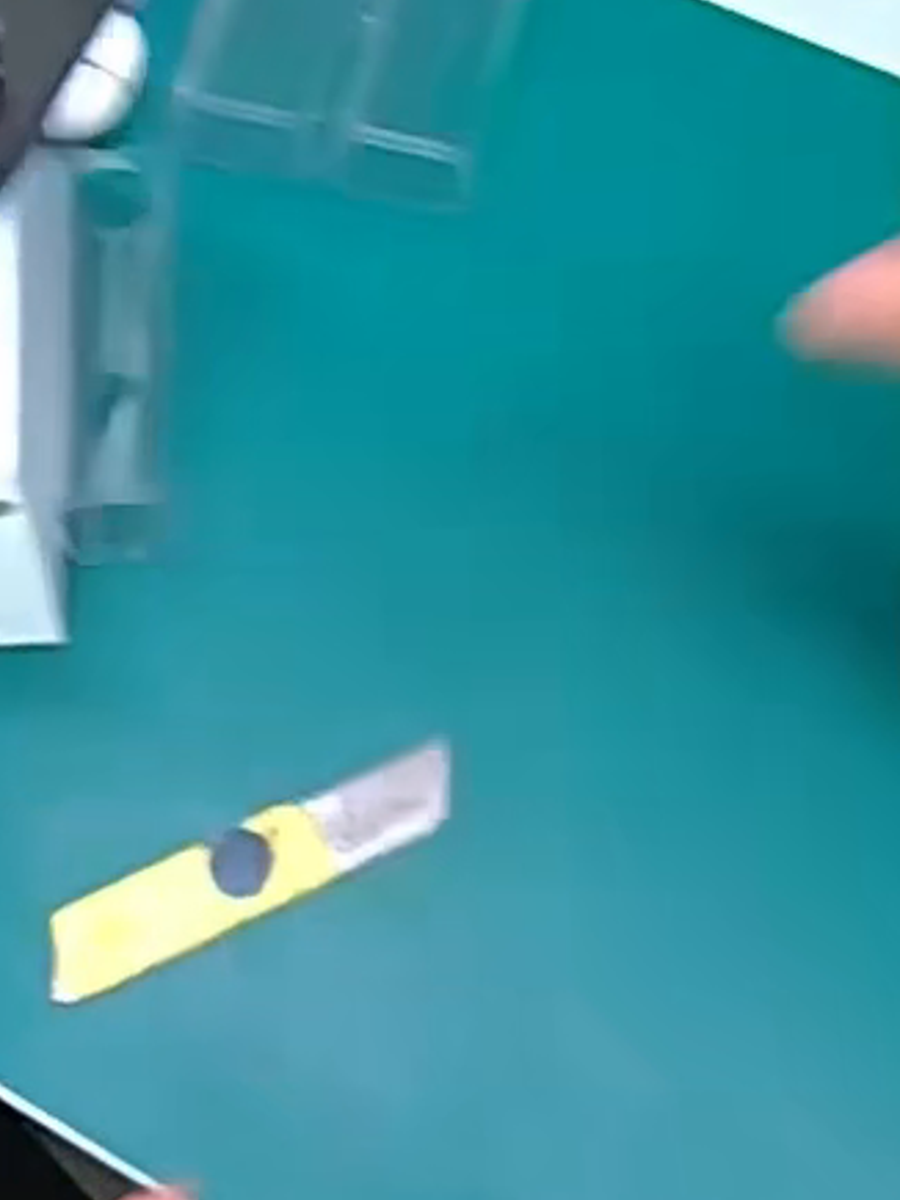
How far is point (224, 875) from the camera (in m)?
0.370
